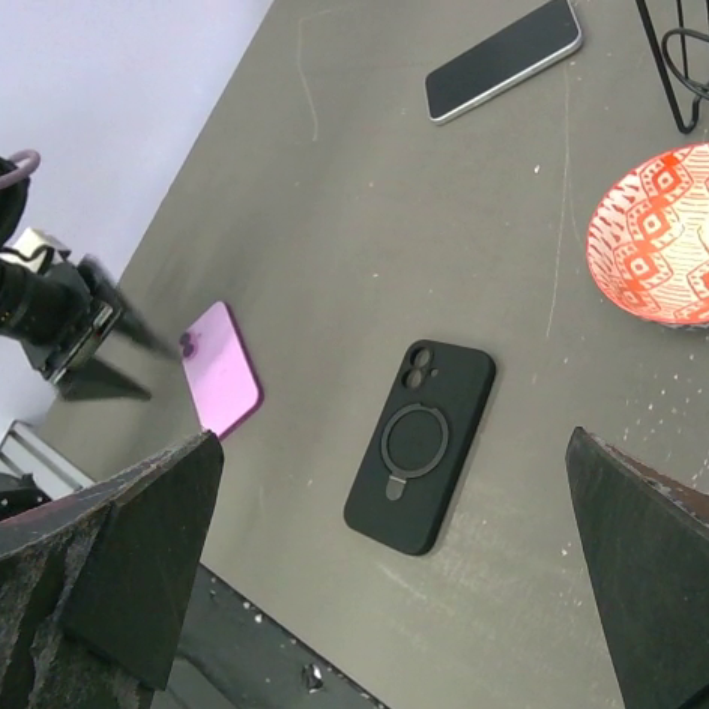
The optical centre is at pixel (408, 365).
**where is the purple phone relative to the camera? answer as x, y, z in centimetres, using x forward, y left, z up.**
(55.1, 17.1, -2.4)

